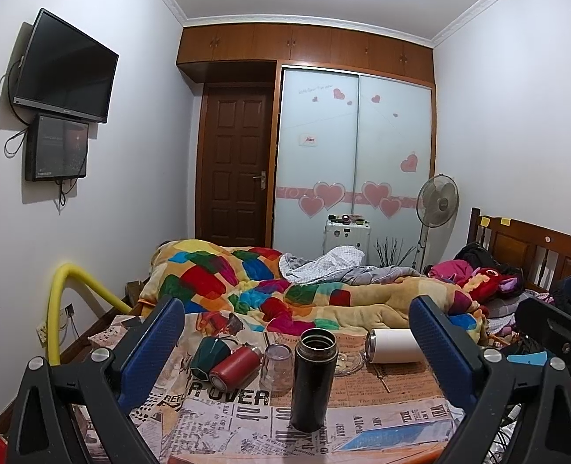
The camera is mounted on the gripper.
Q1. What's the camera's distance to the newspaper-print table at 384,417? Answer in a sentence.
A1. It's 15.9in away.

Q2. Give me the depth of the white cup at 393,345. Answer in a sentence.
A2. I'd say 20.9in.

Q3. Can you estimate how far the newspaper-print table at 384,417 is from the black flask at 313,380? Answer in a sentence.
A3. I'd say 8.3in.

